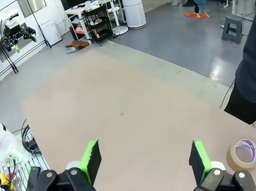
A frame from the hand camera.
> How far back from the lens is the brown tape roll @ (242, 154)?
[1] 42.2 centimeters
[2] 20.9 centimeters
1
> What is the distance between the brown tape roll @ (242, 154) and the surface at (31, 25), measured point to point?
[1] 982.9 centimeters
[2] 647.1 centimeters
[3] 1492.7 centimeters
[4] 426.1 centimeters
4
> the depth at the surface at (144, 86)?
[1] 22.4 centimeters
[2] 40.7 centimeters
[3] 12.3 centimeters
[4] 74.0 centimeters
4
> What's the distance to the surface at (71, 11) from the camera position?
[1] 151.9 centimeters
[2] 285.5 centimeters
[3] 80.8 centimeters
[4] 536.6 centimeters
2
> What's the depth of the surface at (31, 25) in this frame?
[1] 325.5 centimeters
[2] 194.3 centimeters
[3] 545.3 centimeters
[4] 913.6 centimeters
1
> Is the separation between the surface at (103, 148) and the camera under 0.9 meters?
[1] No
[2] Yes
2
